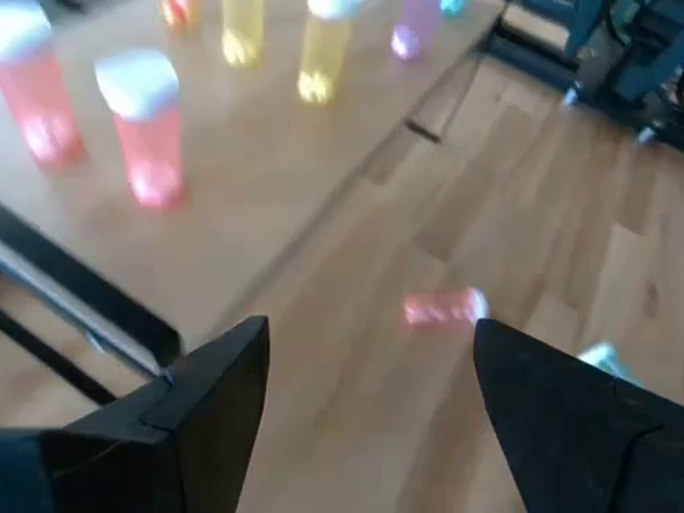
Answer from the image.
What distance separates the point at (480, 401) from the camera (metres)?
0.347 m
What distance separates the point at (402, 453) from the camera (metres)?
0.317 m
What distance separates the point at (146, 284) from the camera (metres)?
0.184 m
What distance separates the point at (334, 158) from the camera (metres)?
0.247 m
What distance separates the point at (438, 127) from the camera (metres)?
0.526 m
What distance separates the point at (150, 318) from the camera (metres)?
0.141 m
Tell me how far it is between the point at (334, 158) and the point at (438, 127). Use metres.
0.316 m
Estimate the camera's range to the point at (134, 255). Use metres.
0.190 m
